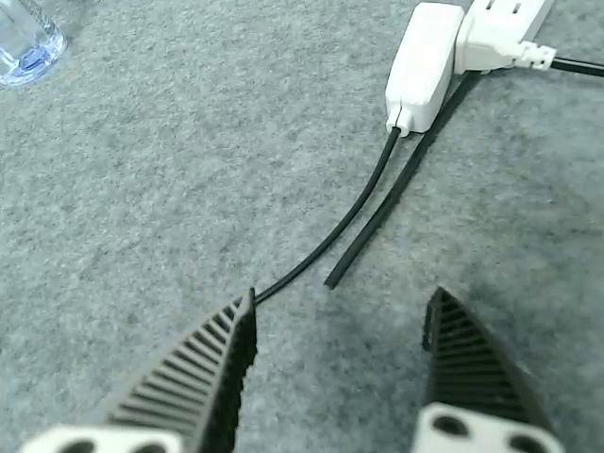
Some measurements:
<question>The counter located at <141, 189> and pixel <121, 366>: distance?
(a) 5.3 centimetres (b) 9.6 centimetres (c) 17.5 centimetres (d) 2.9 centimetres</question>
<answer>(b)</answer>
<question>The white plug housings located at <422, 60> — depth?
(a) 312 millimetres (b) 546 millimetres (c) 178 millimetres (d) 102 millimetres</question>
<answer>(c)</answer>
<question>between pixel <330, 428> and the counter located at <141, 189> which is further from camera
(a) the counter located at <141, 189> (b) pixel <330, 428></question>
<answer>(a)</answer>
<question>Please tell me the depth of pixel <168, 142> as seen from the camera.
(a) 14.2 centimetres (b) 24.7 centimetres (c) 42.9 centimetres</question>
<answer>(b)</answer>
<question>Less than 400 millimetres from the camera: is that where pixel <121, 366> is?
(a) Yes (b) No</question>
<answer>(a)</answer>
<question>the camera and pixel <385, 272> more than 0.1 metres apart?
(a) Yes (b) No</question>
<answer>(a)</answer>
